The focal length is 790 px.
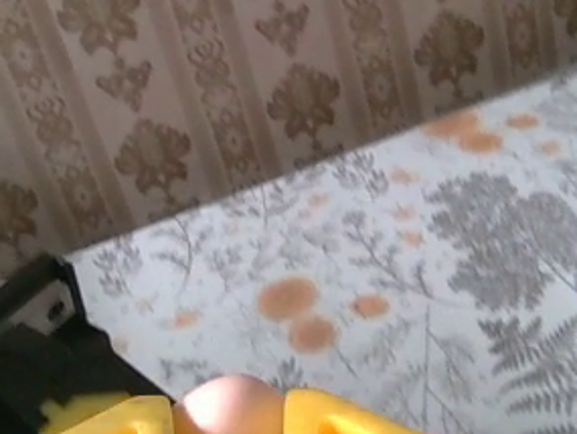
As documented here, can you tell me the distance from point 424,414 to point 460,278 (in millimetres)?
104

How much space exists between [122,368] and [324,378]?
10.99 inches

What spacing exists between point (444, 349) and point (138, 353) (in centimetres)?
18.7

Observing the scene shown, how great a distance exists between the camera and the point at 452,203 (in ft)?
1.82

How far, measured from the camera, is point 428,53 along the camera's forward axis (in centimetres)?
71.9

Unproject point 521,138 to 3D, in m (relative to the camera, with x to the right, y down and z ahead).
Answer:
(0.171, -0.059, 0.599)

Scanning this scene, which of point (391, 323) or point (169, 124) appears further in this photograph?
point (169, 124)

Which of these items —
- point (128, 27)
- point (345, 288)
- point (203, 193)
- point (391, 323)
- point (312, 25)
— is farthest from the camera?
point (203, 193)

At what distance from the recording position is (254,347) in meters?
0.48

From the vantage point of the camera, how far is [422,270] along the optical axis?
50.3 cm

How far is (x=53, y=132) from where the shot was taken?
2.131 ft

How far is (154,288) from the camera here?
55.6 cm

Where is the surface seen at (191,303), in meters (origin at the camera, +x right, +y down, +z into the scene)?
(-0.065, 0.056, 0.532)

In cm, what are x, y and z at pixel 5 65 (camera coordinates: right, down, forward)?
(-22.8, -12.1, 61.1)

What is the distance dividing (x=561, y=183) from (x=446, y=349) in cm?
16.6

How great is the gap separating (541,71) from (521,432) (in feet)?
1.52

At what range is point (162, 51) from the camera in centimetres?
64.5

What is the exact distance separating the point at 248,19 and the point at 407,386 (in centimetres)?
35.1

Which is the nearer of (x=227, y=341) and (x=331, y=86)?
(x=227, y=341)

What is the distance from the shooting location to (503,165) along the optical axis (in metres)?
0.58

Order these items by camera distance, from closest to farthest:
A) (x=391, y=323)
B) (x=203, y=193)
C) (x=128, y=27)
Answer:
(x=391, y=323)
(x=128, y=27)
(x=203, y=193)

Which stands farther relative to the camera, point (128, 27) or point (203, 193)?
point (203, 193)

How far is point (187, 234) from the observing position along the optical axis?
60.3 cm
